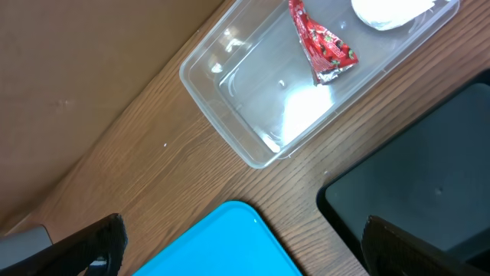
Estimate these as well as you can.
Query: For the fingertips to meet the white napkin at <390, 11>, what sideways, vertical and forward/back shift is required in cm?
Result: Should be 18.7cm to the right, 8.6cm up and 28.1cm forward.
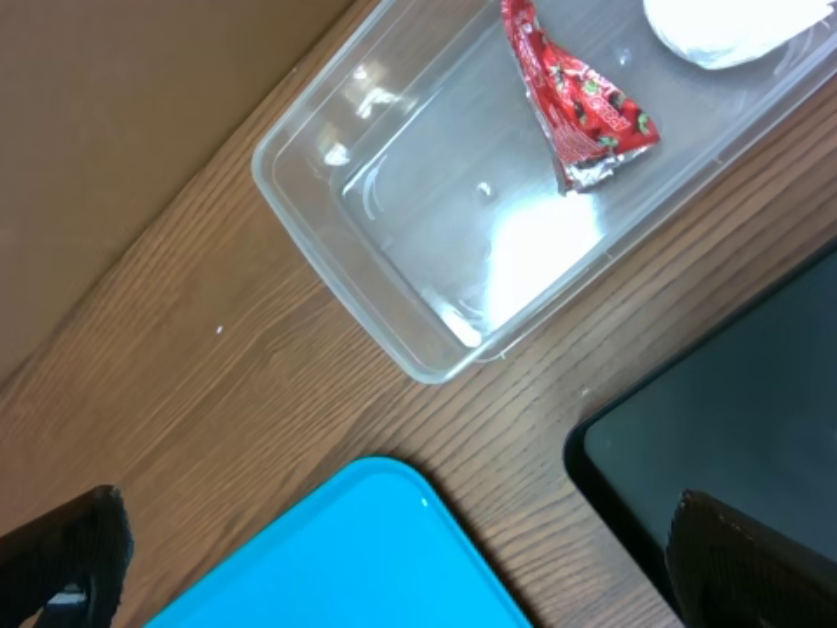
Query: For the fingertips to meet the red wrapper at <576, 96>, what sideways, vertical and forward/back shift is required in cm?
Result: Should be 11.5cm to the right, 4.6cm up and 32.1cm forward.
